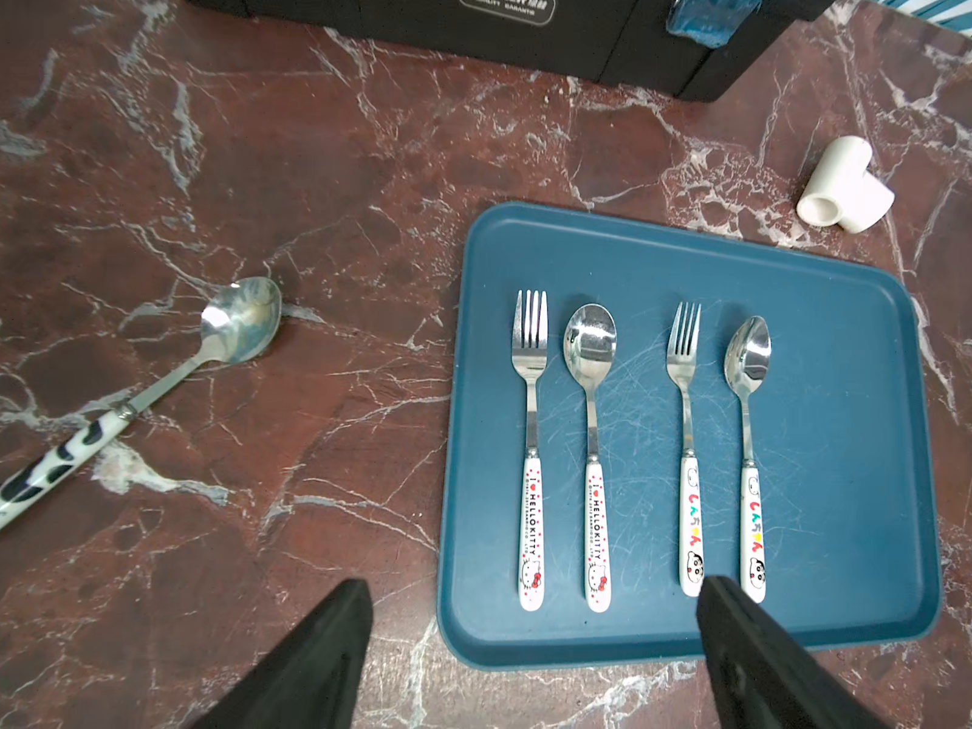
### For the fingers to point straight at the cow-patterned spoon at (240,314), how much horizontal and vertical travel is needed?
15 centimetres to the left, 1 centimetre up

### If I want the fingers aimed exactly at the white pipe fitting, how do I shift them without going forward?
25 centimetres to the right, 5 centimetres up

### In the direction the gripper is pointing, how far off is the Hello Kitty fork at (528,338)?
18 centimetres

### Along the approach direction, how far must the gripper still advance to reach the cow-patterned spoon at (240,314)?
14 centimetres

### How far off are the gripper fingertips from the blue tray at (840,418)?
33 centimetres

